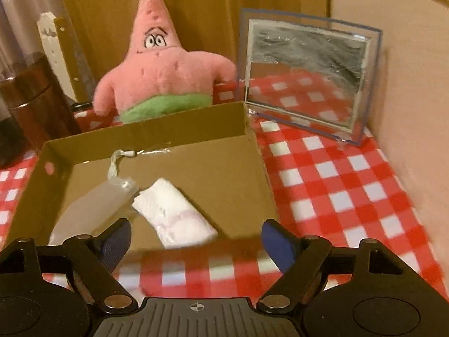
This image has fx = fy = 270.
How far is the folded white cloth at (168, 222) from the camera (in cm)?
32.3
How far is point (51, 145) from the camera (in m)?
0.413
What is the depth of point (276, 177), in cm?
35.5
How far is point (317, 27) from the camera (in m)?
0.319
